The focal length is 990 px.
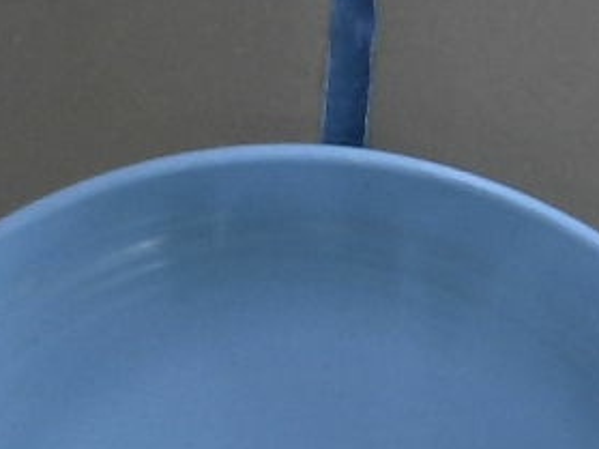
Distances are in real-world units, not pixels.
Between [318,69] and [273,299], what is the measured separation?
1.89 inches

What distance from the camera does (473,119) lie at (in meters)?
0.202

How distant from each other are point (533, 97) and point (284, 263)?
61 millimetres

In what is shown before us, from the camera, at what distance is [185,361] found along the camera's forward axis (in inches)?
7.62

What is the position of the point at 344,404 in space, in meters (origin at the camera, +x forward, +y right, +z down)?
(0.193, 0.009, 0.034)

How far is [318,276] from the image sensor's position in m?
0.194

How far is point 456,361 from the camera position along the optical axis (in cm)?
19.4

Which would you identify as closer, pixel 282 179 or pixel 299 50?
pixel 282 179

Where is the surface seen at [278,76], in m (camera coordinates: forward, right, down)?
(0.202, -0.004, -0.030)

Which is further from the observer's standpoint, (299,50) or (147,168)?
(299,50)

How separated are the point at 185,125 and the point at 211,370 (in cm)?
4.9

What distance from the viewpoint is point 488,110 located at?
0.662 ft

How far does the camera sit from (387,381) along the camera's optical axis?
193mm

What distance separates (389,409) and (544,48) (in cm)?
7.9

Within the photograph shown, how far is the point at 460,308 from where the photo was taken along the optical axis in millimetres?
193

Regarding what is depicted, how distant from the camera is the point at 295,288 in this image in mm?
194

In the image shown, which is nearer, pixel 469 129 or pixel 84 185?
pixel 84 185

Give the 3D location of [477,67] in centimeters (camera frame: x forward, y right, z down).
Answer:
(20.3, 3.6, -3.2)

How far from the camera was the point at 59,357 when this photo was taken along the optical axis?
0.191 meters

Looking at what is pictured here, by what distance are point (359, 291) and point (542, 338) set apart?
35 mm
